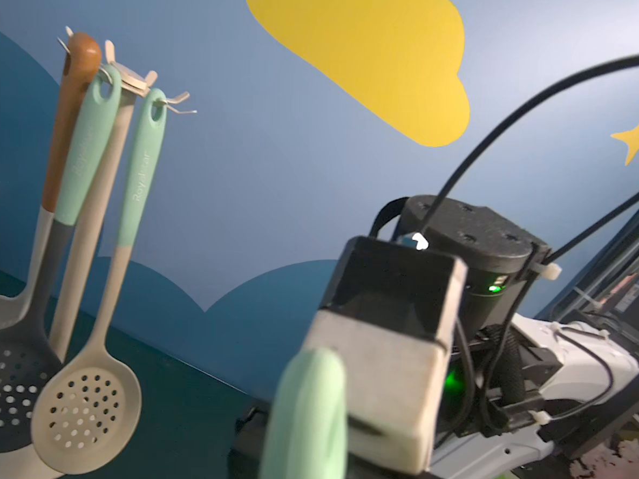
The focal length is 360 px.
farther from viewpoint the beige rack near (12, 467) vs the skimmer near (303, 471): beige rack
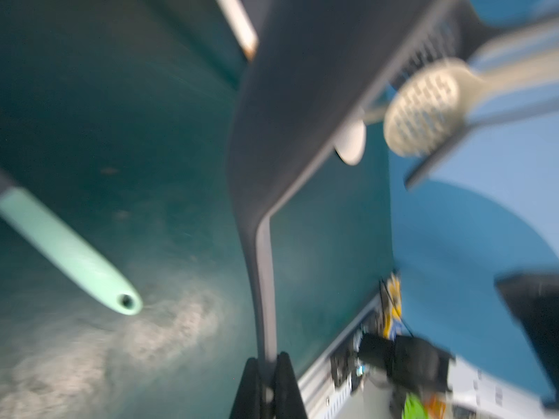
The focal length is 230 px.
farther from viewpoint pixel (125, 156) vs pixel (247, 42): pixel (247, 42)
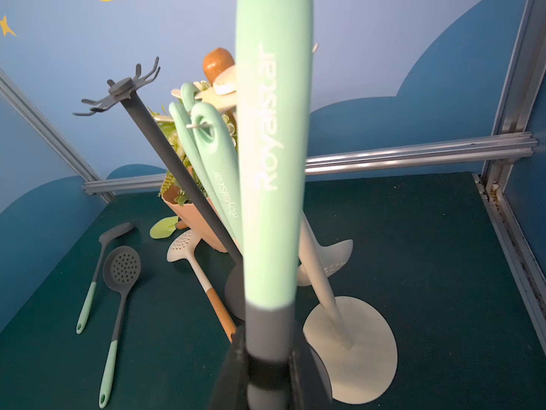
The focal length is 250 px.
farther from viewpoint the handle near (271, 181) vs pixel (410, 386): pixel (410, 386)
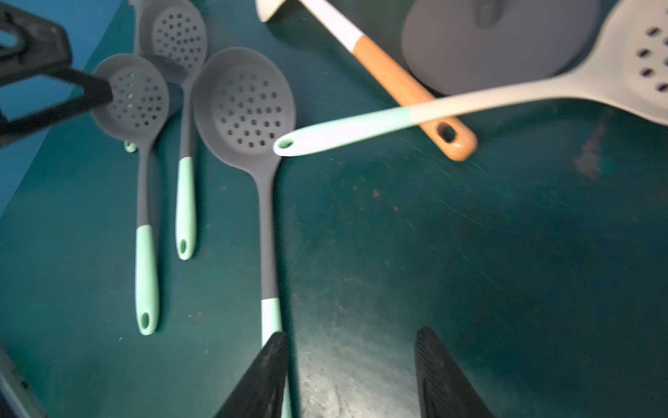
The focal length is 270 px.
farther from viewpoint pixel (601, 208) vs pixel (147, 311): pixel (147, 311)
